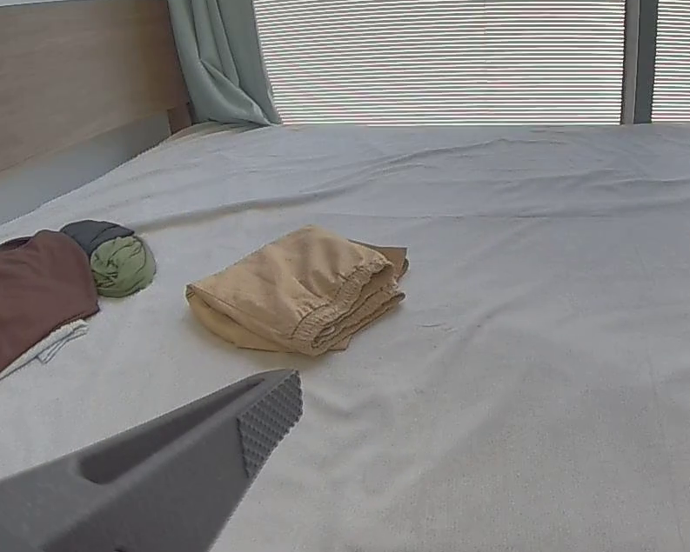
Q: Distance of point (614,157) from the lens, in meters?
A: 0.923 m.
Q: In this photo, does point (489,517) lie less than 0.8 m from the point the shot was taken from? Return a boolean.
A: True
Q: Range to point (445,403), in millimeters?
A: 457 mm.
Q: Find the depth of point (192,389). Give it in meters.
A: 0.547 m.
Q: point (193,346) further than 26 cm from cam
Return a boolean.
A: True
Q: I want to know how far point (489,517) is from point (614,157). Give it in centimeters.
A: 91.4 cm.
